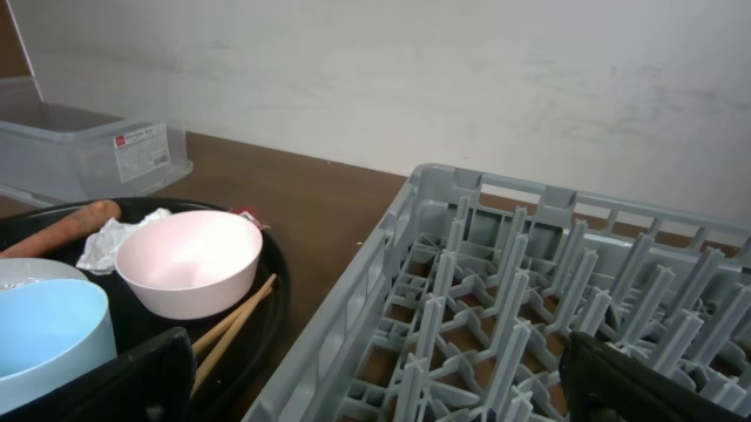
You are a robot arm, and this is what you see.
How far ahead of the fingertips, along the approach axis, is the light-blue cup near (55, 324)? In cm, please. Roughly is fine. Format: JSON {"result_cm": 11}
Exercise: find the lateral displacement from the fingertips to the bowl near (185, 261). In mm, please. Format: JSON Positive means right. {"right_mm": -187}
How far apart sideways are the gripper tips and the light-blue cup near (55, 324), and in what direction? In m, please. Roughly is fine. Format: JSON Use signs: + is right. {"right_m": -0.20}
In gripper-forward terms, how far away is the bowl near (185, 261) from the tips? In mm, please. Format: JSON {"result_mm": 249}
